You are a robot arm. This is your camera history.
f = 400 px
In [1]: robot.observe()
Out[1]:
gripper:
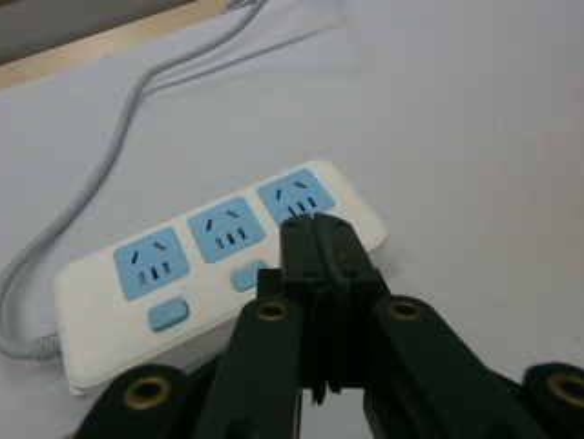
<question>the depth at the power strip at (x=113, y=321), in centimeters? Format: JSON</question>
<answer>{"answer_cm": 18}</answer>
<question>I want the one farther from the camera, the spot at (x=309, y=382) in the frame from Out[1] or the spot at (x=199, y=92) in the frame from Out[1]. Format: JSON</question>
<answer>{"answer": "spot at (x=199, y=92) in the frame from Out[1]"}</answer>
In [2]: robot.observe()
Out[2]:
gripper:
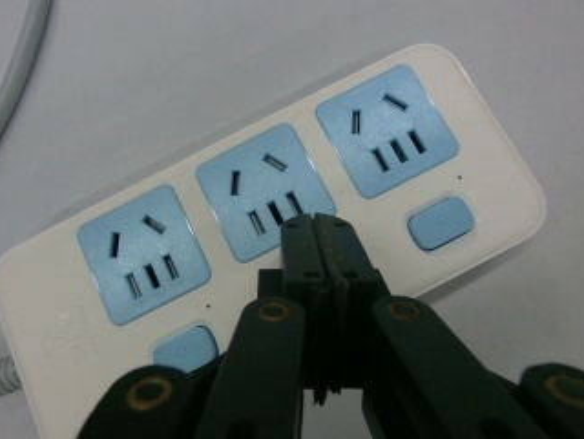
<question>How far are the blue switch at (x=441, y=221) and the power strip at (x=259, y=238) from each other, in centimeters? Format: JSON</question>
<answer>{"answer_cm": 5}</answer>
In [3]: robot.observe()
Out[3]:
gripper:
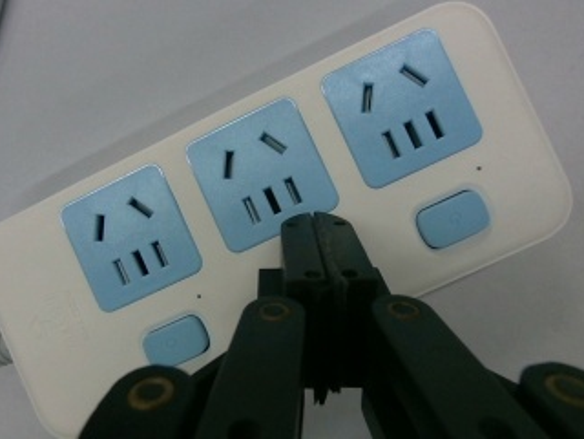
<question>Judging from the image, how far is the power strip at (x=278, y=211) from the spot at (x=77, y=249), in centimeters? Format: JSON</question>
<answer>{"answer_cm": 6}</answer>
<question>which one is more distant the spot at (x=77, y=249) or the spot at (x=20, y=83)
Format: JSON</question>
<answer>{"answer": "spot at (x=20, y=83)"}</answer>
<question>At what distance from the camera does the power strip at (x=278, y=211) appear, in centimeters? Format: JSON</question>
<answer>{"answer_cm": 11}</answer>
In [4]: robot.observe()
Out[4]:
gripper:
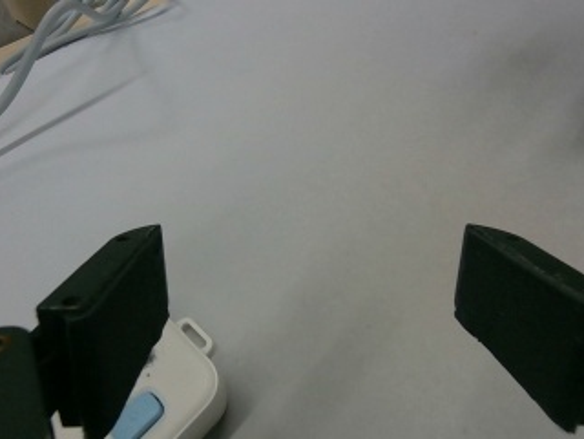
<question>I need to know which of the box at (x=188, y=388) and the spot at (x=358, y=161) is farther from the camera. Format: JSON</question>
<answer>{"answer": "spot at (x=358, y=161)"}</answer>
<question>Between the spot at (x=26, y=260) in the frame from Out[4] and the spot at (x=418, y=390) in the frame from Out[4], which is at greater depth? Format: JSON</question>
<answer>{"answer": "spot at (x=26, y=260) in the frame from Out[4]"}</answer>
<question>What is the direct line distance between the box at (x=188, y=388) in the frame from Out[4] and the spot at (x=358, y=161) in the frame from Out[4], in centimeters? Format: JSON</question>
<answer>{"answer_cm": 18}</answer>
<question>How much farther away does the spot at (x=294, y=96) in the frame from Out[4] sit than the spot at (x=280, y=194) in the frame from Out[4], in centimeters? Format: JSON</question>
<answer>{"answer_cm": 6}</answer>
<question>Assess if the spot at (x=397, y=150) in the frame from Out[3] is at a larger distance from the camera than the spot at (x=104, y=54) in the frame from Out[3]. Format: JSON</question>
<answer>{"answer": false}</answer>
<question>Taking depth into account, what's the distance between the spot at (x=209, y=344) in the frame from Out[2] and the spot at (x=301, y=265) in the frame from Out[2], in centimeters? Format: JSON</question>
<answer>{"answer_cm": 5}</answer>
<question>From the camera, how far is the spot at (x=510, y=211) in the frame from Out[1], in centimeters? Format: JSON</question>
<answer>{"answer_cm": 25}</answer>
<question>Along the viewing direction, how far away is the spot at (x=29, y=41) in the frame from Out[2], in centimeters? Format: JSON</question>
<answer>{"answer_cm": 17}</answer>
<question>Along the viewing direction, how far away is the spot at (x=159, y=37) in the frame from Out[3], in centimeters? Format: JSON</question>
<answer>{"answer_cm": 14}</answer>
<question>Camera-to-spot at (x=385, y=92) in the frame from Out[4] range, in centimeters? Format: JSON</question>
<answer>{"answer_cm": 31}</answer>
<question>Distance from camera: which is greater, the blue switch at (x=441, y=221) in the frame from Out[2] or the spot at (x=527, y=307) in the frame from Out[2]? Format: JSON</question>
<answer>{"answer": "spot at (x=527, y=307) in the frame from Out[2]"}</answer>
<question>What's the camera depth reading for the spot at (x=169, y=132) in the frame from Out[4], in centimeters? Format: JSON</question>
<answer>{"answer_cm": 28}</answer>
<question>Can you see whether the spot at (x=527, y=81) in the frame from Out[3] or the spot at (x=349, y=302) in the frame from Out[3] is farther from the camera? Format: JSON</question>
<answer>{"answer": "spot at (x=527, y=81) in the frame from Out[3]"}</answer>
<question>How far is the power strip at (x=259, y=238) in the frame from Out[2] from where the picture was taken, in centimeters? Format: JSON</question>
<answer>{"answer_cm": 12}</answer>
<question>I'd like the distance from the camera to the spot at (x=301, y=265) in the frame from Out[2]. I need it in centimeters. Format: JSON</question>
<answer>{"answer_cm": 8}</answer>
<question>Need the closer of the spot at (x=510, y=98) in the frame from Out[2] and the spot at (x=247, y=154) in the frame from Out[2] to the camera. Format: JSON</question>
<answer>{"answer": "spot at (x=247, y=154) in the frame from Out[2]"}</answer>
